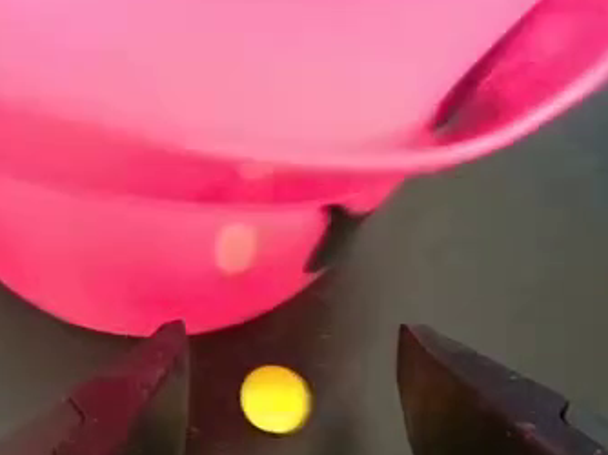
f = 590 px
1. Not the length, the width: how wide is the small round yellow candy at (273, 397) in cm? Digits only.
1.6
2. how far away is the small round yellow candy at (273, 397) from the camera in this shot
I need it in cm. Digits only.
12.7
